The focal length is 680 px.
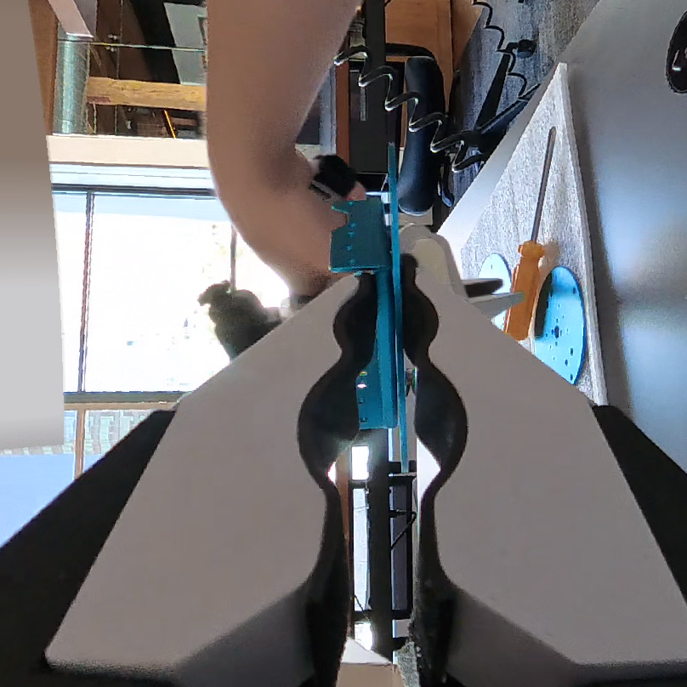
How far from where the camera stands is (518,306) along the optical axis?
453 millimetres

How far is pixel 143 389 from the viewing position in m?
3.848

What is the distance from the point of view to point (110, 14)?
4523 mm

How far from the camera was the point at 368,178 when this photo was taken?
1.789 m

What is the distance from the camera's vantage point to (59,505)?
84mm

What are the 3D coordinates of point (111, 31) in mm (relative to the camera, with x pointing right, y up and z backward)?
(-1455, 1998, -4484)

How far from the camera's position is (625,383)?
336 millimetres

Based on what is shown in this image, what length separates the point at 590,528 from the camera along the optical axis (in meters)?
0.076

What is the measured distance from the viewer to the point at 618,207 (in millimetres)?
342

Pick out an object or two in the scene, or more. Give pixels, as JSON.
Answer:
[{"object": "teal assembly", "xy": [376, 345]}]

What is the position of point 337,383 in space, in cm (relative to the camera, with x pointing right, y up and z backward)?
(0.0, -0.6, -10.3)
